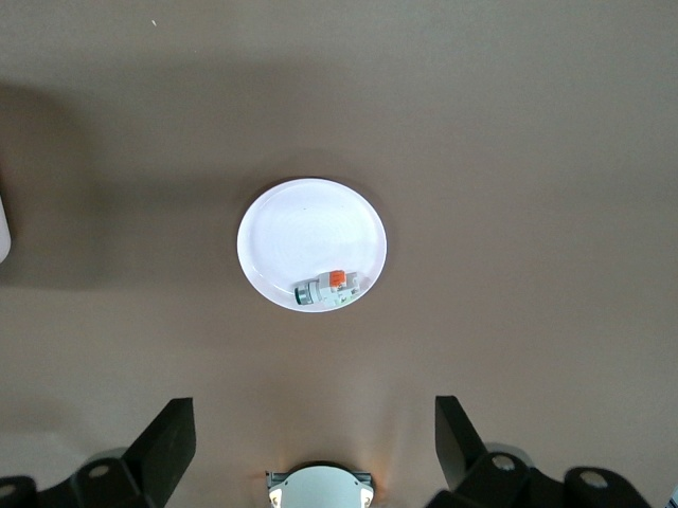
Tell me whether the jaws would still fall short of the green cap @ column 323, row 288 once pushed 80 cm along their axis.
no
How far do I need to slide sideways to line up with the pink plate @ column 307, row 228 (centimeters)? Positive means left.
2.8
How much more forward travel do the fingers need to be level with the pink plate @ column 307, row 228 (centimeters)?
35.7
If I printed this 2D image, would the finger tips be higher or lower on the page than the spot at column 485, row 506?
higher
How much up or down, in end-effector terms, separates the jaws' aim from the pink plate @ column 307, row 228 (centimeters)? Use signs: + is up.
5.3
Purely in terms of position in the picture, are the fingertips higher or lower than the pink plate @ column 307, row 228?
lower
